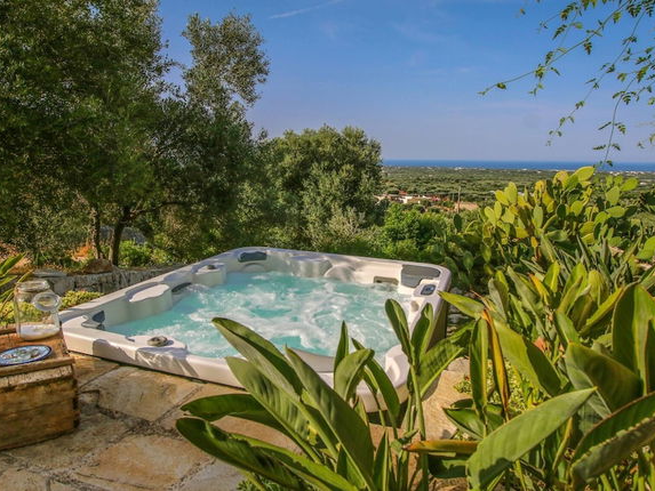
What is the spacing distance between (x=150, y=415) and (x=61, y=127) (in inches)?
164

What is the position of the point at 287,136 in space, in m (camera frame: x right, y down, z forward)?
(-1.18, -3.24, 13.52)

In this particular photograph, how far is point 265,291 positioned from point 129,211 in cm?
367

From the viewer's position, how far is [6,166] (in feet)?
15.9

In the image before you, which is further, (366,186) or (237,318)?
(366,186)

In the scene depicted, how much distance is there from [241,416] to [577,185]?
398 cm

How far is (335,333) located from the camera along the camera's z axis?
4.26m

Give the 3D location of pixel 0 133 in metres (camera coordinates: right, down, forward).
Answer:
(-3.44, -1.18, 4.80)

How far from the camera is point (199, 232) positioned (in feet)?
26.5

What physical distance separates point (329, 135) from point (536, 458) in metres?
12.4

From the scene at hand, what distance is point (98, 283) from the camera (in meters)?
5.98

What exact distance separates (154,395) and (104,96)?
16.2 feet

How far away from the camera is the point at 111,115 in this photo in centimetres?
542

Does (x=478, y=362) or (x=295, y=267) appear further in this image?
(x=295, y=267)

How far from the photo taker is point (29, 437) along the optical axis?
2.04 m

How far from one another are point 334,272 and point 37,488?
416cm

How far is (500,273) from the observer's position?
1.76 m

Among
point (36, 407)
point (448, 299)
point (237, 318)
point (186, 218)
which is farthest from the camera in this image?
point (186, 218)

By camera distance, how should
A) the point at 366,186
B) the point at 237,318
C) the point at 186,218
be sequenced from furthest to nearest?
the point at 366,186 → the point at 186,218 → the point at 237,318

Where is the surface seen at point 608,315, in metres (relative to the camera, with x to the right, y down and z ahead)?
(0.92, 0.23, 1.48)

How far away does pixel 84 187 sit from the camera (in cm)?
571

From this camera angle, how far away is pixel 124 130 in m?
5.59

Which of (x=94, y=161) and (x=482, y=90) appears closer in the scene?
(x=482, y=90)
